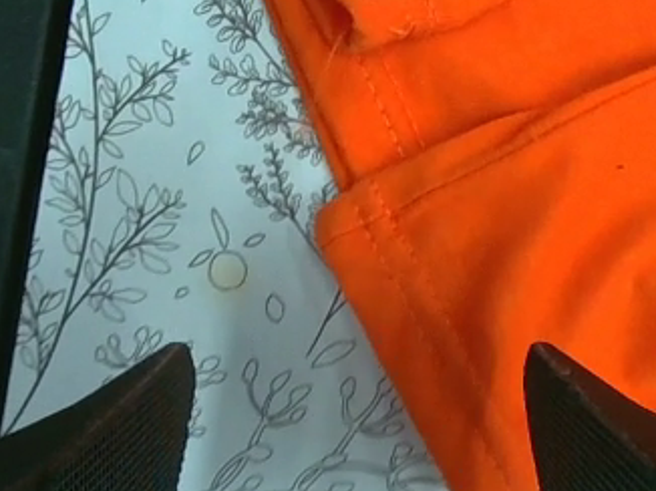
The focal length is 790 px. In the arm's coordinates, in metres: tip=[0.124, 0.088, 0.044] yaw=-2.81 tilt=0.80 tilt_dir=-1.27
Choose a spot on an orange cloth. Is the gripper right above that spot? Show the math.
Orange cloth: at (646, 35)
Going straight down, the gripper lands at: (352, 327)
Offset right in the picture ≈ 0.066 m
Offset up in the picture ≈ 0.066 m
Picture right, in the arm's axes = (cos(yaw), sin(yaw)) = (cos(-2.81), sin(-2.81)) = (-0.946, -0.326)
Picture up, in the arm's axes = (-sin(yaw), cos(yaw)) = (0.326, -0.946)
Move = offset right · picture right + offset up · picture up = 0.066 · (-0.946, -0.326) + 0.066 · (0.326, -0.946) = (-0.041, -0.084) m
Goal = tip + move = (0.124, 0.088) + (-0.041, -0.084) = (0.083, 0.004) m
Length of the move = √((-0.041)² + (-0.084)²) = 0.093 m
Lined up (within 0.02 m)? 0.093 ≥ 0.02, so no
